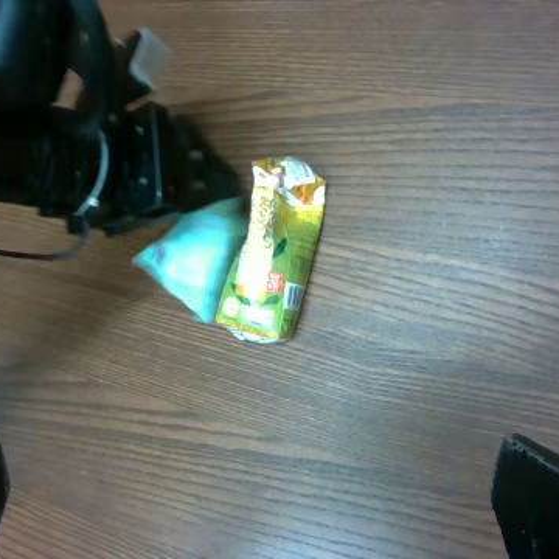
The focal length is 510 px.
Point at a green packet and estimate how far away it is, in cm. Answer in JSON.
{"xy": [260, 303], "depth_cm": 37.0}
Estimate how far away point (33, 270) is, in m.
0.50
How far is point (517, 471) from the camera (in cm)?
8.6
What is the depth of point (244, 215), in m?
0.41
